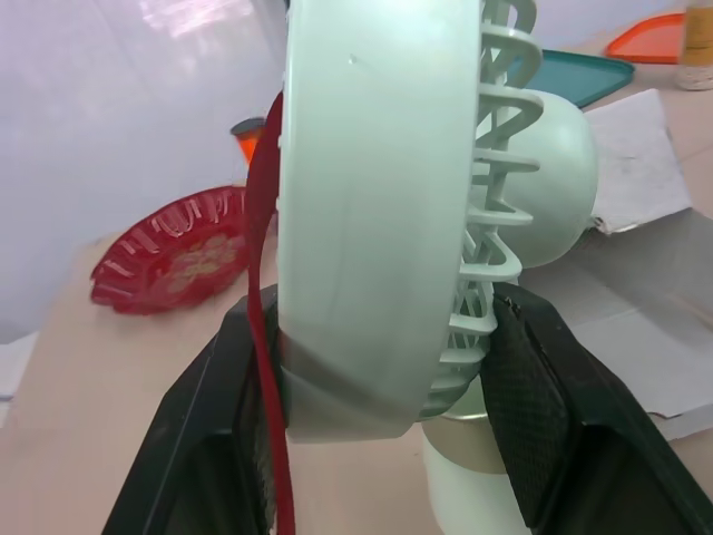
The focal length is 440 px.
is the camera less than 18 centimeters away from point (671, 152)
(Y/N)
N
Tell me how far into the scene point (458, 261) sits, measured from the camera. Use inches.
2.4 inches
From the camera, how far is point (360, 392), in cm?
7.0 centimeters
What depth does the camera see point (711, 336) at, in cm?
29.1 centimeters
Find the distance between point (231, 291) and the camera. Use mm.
485 millimeters
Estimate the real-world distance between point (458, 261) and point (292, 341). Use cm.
2.7 centimeters
